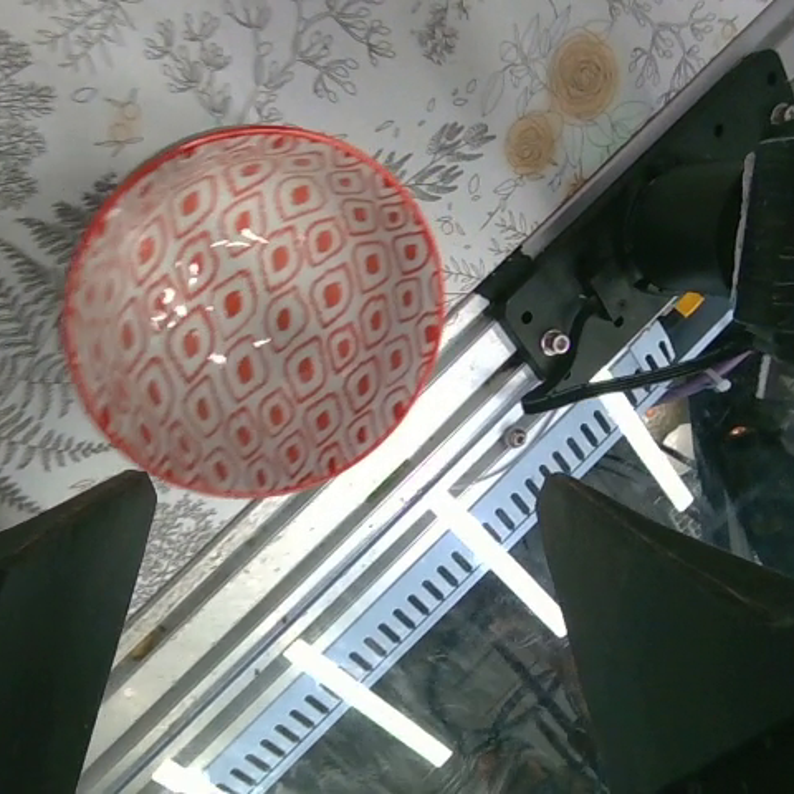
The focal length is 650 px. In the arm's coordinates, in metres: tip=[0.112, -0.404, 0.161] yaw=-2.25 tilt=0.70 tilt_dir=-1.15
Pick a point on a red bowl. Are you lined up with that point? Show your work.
Red bowl: pixel (253, 310)
Going straight down, the gripper lands at: (251, 387)
Offset right in the image ≈ 0.004 m
Offset up in the image ≈ 0.029 m
Image right, in the arm's axes = (cos(yaw), sin(yaw)) = (cos(-2.25), sin(-2.25)) = (-0.628, -0.778)
Image up, in the arm's axes = (-sin(yaw), cos(yaw)) = (0.778, -0.628)
Move = offset right * image right + offset up * image up = 0.004 * (-0.628, -0.778) + 0.029 * (0.778, -0.628) = (0.020, -0.021) m
Target = tip + move = (0.112, -0.404) + (0.020, -0.021) = (0.132, -0.425) m
Distance to move = sqrt(0.020^2 + (-0.021)^2) = 0.029 m
Lined up (within 0.02 m)? 0.029 >= 0.02, so no
